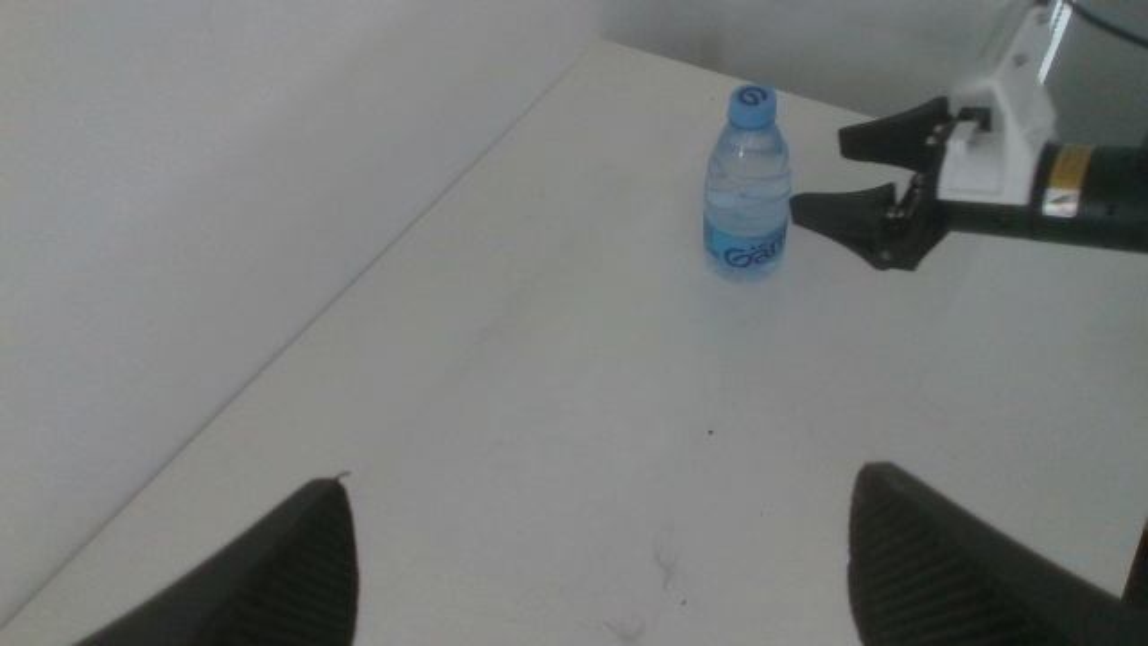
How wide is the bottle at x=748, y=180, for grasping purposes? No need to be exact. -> Roughly 60 mm
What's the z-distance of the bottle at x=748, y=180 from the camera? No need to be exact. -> Roughly 580 mm
